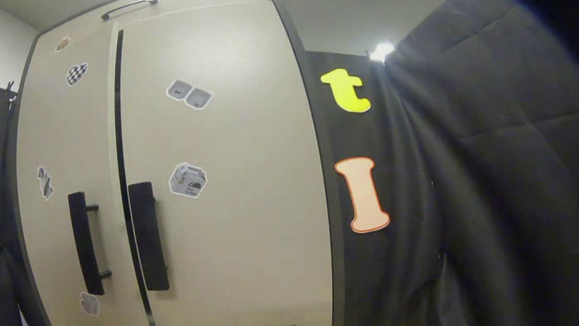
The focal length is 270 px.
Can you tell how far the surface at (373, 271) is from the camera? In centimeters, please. It's roughly 89.0 centimeters from the lens.
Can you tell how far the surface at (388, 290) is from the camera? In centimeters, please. It's roughly 88.8 centimeters from the lens.
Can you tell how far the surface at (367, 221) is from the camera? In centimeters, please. It's roughly 95.0 centimeters from the lens.
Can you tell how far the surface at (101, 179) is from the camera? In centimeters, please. It's roughly 27.8 centimeters from the lens.
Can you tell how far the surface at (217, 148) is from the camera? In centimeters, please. It's roughly 30.9 centimeters from the lens.
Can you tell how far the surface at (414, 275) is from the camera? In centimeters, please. It's roughly 89.7 centimeters from the lens.
